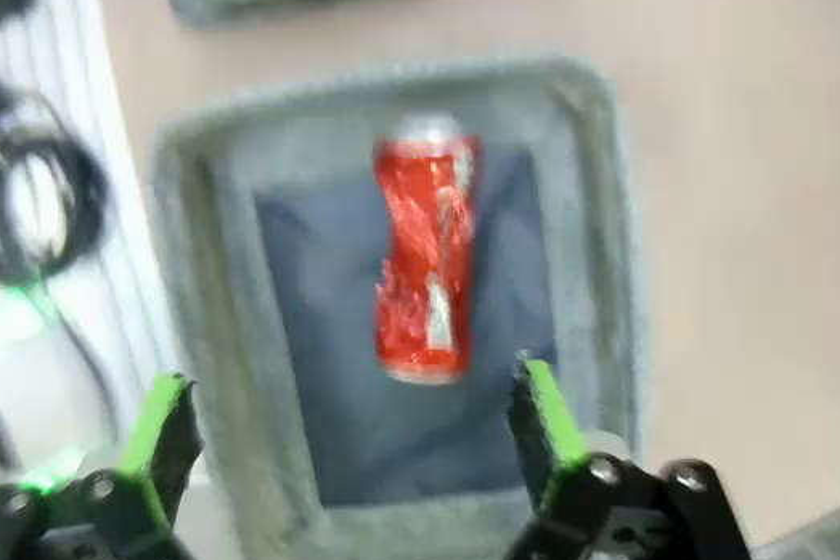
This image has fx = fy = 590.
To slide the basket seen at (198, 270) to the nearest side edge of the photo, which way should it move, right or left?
left
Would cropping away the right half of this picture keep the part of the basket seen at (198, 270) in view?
yes
